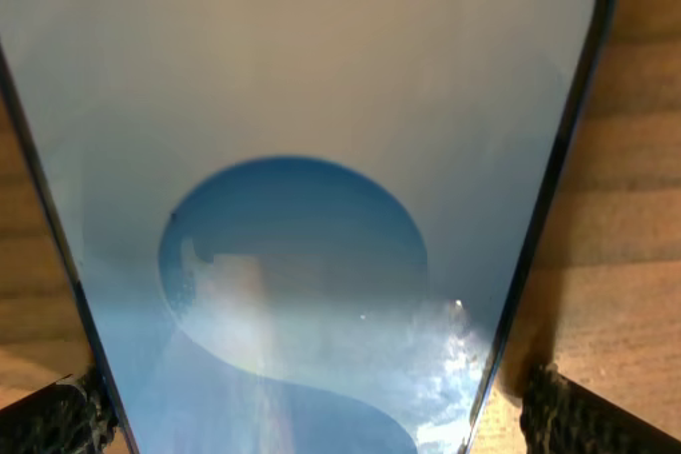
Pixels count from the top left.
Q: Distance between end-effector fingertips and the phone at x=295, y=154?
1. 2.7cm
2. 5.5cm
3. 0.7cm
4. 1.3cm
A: 2
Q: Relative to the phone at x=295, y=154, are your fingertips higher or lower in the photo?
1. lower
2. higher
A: 1
